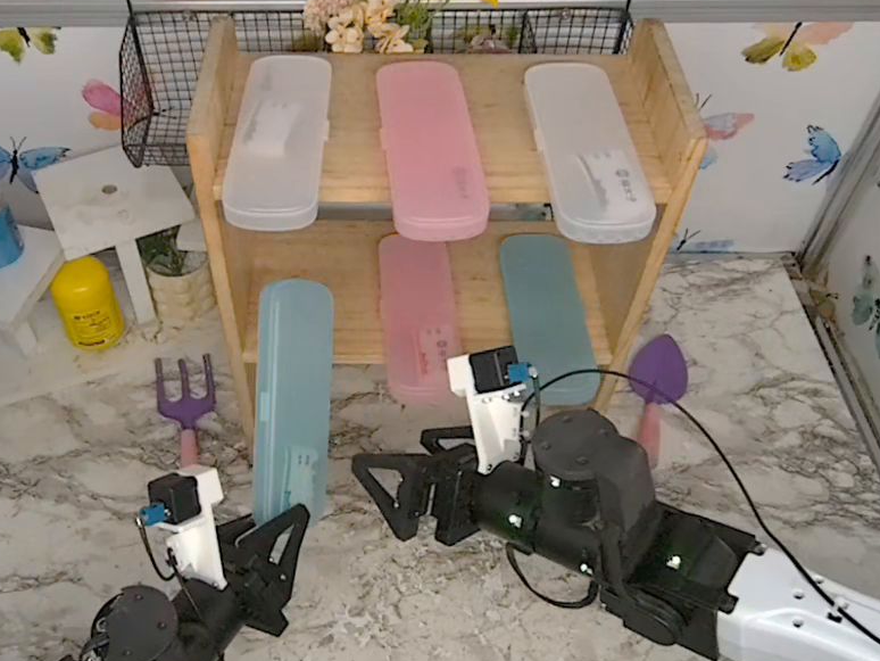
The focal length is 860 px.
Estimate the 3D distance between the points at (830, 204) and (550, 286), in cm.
54.1
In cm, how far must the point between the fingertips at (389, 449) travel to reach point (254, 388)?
12.6
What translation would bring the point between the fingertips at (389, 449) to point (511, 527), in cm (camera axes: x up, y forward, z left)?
-4.4, -9.7, -8.6
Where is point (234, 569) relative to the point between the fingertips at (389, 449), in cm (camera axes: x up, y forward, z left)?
-8.3, -7.0, 12.1
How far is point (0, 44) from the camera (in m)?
1.012
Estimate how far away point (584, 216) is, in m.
0.657
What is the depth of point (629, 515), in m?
0.556
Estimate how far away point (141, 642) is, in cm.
56.0
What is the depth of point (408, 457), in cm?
63.1
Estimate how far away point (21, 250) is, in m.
1.023
